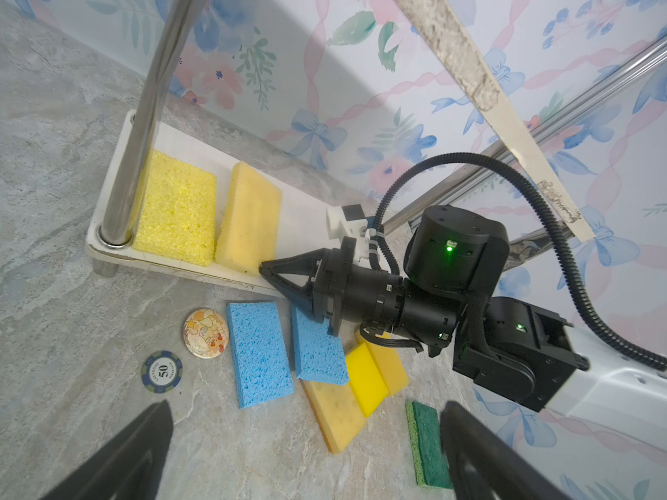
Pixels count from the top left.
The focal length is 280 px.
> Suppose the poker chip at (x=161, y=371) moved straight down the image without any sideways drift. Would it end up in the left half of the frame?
yes
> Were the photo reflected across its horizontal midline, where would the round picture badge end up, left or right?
left
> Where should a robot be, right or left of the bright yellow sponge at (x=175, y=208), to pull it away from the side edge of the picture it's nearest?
right
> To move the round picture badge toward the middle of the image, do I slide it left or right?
right
